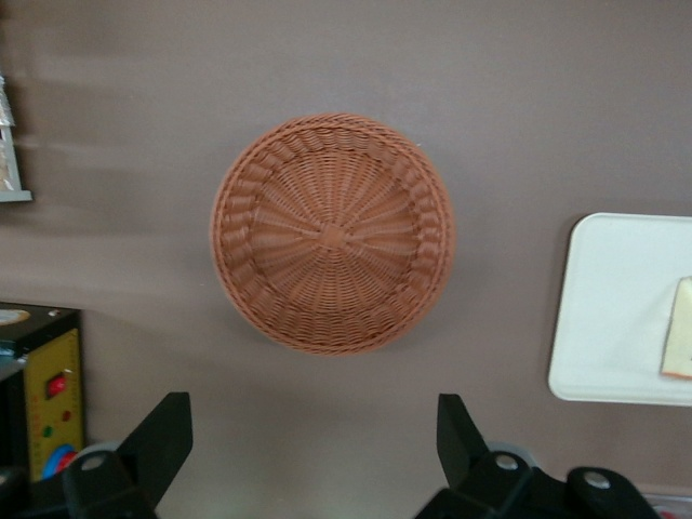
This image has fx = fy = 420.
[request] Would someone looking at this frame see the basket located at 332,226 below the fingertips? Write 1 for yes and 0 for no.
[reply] 0
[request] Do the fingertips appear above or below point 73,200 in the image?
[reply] below
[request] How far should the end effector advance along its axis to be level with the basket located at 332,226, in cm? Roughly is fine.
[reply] 40 cm
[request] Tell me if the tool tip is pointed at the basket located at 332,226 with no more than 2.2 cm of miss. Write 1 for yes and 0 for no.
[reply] 0
